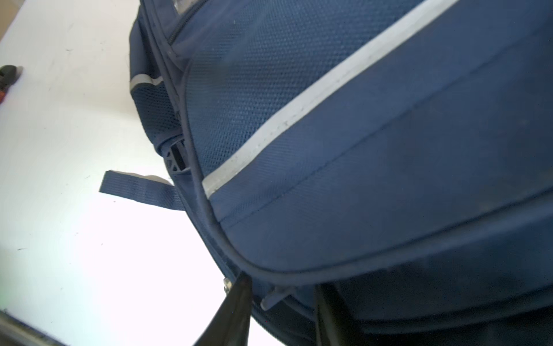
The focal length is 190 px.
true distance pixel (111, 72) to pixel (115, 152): 12.6 centimeters
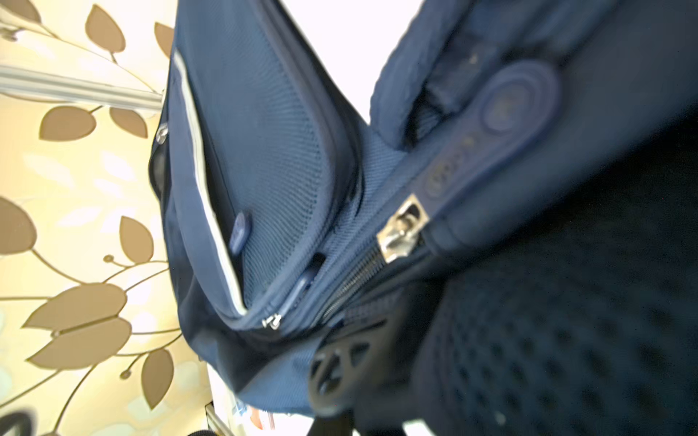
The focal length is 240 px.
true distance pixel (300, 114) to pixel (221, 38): 9.8 centimeters
